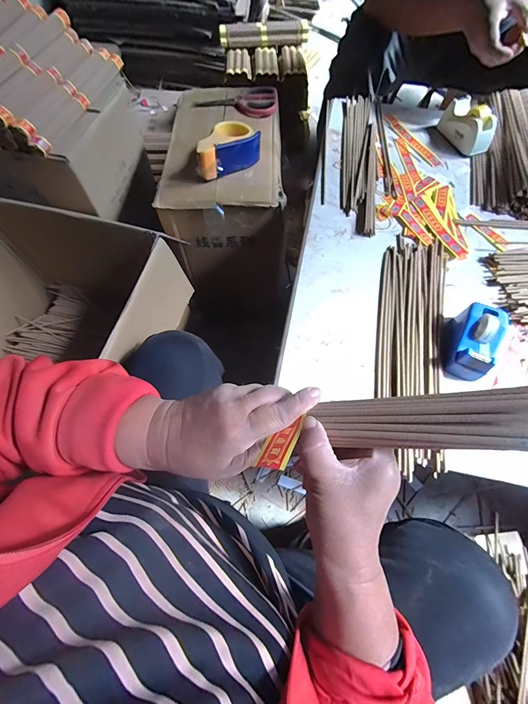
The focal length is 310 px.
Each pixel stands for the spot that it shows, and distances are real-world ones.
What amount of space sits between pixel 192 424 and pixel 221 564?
10.4cm

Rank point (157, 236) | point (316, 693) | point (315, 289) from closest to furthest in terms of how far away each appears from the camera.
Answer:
point (316, 693)
point (315, 289)
point (157, 236)

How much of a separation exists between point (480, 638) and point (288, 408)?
351 mm

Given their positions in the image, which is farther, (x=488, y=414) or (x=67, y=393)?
(x=67, y=393)

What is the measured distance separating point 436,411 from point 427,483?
747mm

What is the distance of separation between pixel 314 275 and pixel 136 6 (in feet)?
4.914

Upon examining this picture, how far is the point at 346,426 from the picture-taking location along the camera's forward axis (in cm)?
22.0

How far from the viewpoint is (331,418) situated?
226 mm

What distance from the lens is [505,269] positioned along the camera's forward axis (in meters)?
0.515

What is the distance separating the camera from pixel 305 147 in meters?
1.291

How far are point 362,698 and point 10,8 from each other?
1.172 metres

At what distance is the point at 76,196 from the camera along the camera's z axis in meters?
0.733

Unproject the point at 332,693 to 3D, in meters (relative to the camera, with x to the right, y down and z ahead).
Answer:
(0.043, 0.216, 0.197)

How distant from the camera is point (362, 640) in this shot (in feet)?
0.657

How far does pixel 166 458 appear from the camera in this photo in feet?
0.769

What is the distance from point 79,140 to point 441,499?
1180 mm

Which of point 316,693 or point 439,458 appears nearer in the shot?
point 316,693

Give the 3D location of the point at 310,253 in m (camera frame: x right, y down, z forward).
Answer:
(0.081, -0.172, 0.543)

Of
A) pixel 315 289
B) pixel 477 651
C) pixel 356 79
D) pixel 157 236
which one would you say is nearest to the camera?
pixel 477 651

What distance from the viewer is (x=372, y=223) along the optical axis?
562mm

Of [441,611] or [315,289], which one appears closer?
[441,611]

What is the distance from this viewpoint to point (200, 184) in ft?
2.120

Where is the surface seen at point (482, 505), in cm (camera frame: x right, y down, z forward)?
(53.7, 37.6, 76.3)
